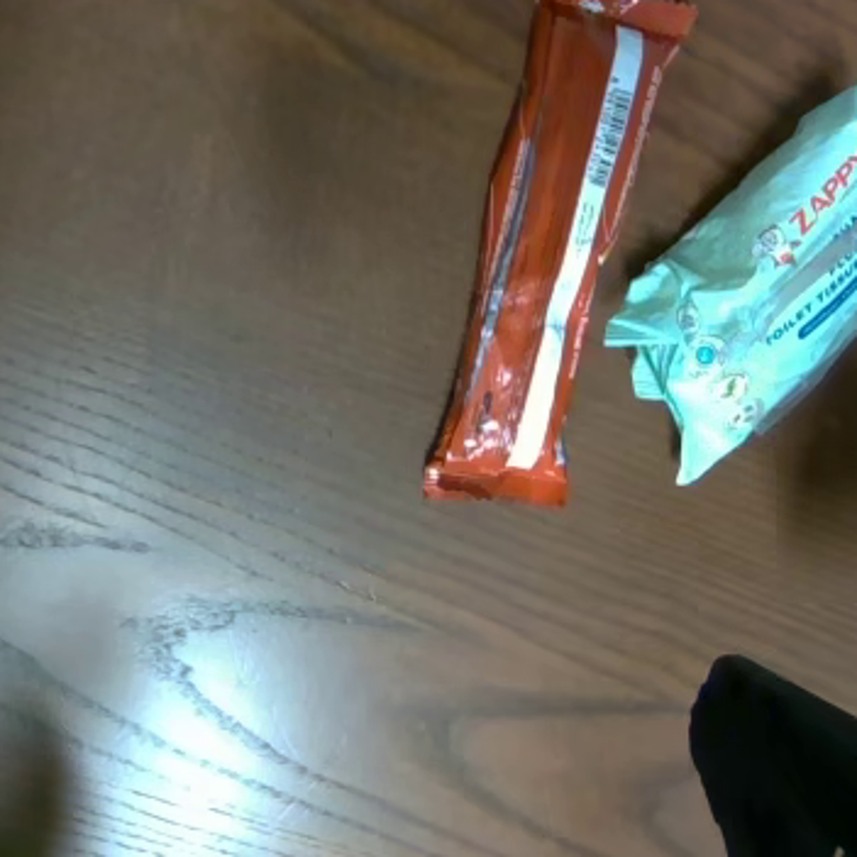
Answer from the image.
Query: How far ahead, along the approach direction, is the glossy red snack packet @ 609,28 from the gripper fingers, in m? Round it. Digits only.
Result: 0.21
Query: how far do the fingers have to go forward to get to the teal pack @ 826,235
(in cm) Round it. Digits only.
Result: 18
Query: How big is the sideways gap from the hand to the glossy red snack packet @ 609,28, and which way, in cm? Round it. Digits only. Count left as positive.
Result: -10
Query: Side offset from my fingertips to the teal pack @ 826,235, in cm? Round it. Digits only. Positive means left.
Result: -17
